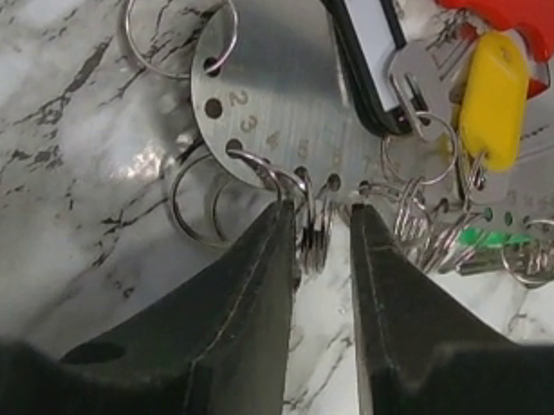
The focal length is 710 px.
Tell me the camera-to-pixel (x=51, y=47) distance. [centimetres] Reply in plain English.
The depth is 13.5 cm.
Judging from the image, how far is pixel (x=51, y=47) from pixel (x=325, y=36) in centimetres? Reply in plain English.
Best guess: 6.2 cm.
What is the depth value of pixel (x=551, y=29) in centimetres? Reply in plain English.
Looks like 21.4 cm.
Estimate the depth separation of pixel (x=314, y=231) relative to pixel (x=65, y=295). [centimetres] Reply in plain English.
Roughly 2.4 cm farther from the camera.
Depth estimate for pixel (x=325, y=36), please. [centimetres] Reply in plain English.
Estimated at 16.5 cm.
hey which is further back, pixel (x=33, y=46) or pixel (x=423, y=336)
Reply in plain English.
Looks like pixel (x=33, y=46).
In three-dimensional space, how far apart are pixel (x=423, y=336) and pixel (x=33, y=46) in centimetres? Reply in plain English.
approx 9.2 cm
